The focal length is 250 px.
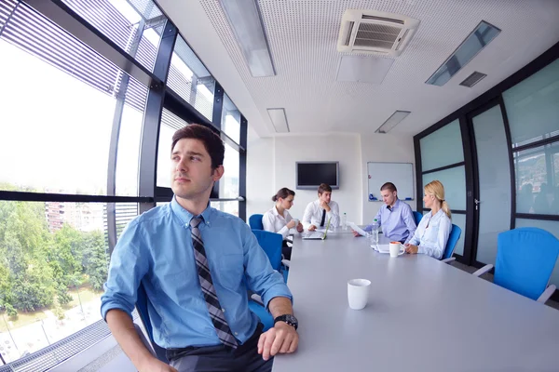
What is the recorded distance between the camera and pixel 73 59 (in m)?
1.67

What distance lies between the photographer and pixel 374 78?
347 cm

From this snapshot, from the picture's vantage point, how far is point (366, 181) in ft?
21.1

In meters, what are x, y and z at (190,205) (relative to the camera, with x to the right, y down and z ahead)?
(-0.40, 0.09, 1.12)

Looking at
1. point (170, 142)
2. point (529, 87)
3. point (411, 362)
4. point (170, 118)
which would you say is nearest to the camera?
point (411, 362)

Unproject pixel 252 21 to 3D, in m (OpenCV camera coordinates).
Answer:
(-0.27, -1.60, 2.44)

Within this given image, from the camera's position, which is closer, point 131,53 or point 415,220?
point 131,53

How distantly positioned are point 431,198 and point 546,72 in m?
2.42

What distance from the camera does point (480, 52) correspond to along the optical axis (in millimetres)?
2949

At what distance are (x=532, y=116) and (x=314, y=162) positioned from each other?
4.02 metres

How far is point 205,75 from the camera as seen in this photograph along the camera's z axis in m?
3.68

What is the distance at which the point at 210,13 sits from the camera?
7.77 feet

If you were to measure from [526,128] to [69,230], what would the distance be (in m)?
5.15

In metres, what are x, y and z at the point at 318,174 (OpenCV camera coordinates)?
(1.00, -0.30, 6.48)

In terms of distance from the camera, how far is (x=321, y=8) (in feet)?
7.50

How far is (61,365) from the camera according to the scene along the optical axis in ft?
5.17

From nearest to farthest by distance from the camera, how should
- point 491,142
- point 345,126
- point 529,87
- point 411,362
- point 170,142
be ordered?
point 411,362
point 170,142
point 529,87
point 491,142
point 345,126

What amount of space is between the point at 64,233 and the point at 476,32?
4046 millimetres

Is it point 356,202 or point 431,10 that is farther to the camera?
point 356,202

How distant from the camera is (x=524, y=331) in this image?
33.9 inches

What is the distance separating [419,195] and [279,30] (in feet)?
18.0

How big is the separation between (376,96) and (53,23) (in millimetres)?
3975

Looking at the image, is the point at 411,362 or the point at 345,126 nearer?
the point at 411,362
